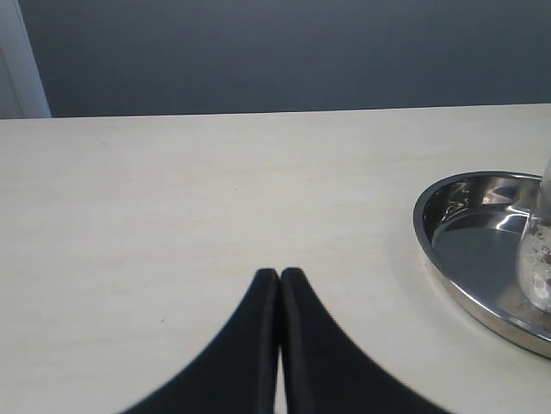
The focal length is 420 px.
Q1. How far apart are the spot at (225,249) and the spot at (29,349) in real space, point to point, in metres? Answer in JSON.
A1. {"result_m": 0.172}

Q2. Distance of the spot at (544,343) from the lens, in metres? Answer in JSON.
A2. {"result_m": 0.292}

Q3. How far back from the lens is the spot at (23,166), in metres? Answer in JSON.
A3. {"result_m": 0.529}

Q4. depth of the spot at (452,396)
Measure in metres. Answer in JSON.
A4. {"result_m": 0.286}

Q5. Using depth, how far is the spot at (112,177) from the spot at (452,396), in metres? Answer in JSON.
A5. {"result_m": 0.414}

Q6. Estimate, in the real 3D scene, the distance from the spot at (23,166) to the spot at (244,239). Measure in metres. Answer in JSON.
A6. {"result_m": 0.310}

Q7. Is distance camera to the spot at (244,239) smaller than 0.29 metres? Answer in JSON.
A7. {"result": false}

